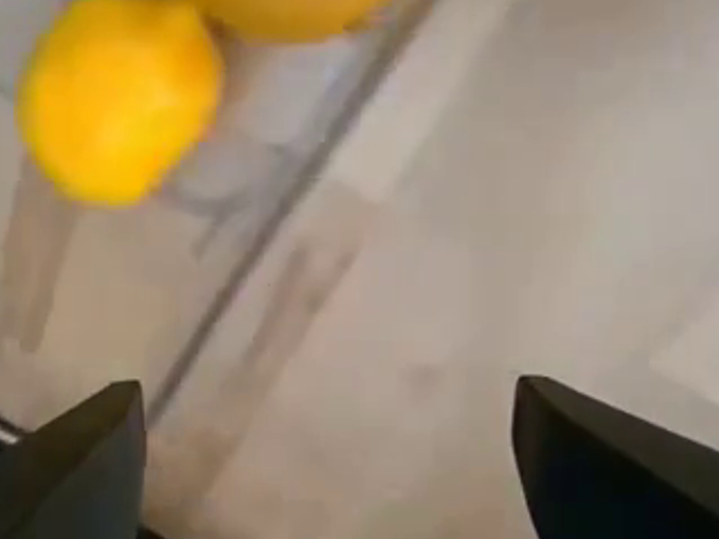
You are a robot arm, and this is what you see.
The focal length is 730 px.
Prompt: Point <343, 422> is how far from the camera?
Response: 28.3 cm

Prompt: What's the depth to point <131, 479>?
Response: 9.6 cm

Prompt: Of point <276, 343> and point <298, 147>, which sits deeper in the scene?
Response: point <276, 343>

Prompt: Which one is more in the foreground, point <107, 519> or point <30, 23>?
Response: point <107, 519>

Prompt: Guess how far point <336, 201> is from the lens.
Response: 24.1 cm

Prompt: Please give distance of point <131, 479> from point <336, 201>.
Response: 15.6 cm

